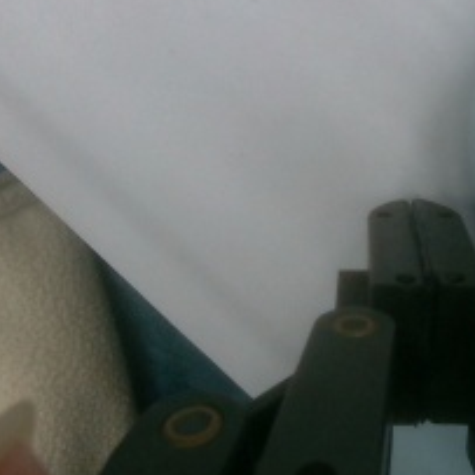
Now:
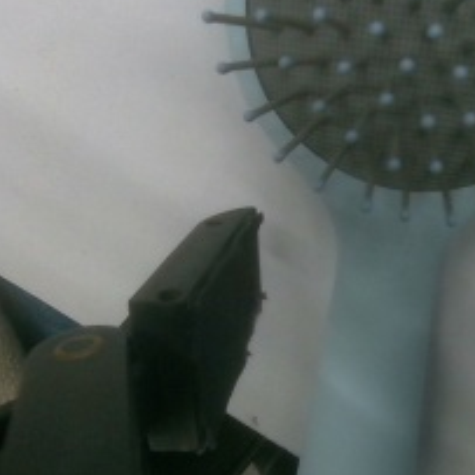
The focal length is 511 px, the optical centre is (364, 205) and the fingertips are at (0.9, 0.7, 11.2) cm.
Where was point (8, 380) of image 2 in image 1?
[112, 397]
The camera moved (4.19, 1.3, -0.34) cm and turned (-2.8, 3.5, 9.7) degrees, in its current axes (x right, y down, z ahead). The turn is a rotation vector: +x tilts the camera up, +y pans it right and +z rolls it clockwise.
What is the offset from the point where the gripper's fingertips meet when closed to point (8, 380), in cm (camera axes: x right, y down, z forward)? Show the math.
In image 1: (112, 397)
Lens distortion: small
Corrected for the turn = (112, 397) rotated by (2.8, -3.5, -9.7) degrees = (112, 417)
Shift in x = 112 - 8 = 104 px
Pixels from centre = 112 - 364 = -252 px
Depth = (focal length * move right - pixels from centre * move ahead) / shift = (511 * 4.19 - (-252) * (-0.34)) / 104 = (2141.09 - 85.68) / 104 = 2055.41 / 104 = 19.8 cm
Right of the camera ≈ -14.0 cm
Down from the camera ≈ 6.8 cm
From the fingertips = (right, down, depth) - fingertips = (-14.0, 6.8, 19.8) - (0.9, 0.7, 11.2) = (-14.9, 6.1, 8.6) cm
Is that point where the fingertips would close? no
